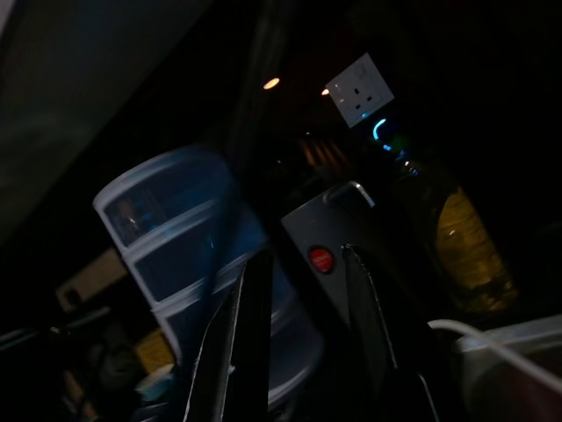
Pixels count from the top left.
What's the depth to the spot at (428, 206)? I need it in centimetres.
Roughly 49.8 cm
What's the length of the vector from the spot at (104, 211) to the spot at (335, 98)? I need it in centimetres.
Roughly 41.2 cm
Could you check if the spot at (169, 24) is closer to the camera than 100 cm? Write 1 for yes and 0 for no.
1
